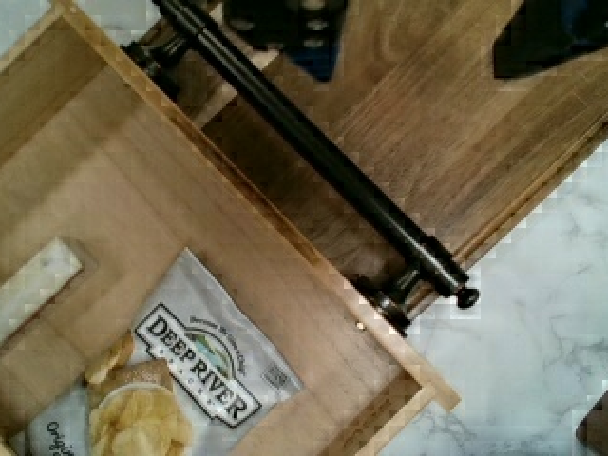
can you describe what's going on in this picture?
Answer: an open wooden drawer with a dark metal bar handle is seen from above, with a bag of deep river chips and a pale block-like item inside. beyond the handle there's a brown wood surface, and a white marbled surface shows around it. dark gripper parts poke in at the top edge.
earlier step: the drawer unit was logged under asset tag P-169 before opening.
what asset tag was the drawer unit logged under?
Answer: it was logged under asset tag P-169.
ok so the spot at (109,394) and the spot at (56,152), which one is further away from the camera in this shot
Answer: The spot at (56,152), I'd say.
I need to know if the handle at (316,152) is closer than 900 millimetres to the camera.
Answer: yes
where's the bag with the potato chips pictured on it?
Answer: inside the open drawer
Can you tell how far the point at (477,124) is from the camera in millimeters?
Answer: About 453 millimetres from the camera.
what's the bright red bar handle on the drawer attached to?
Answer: the bar handle is actually dark, nearly black, and it's attached to the front of the wooden drawer.
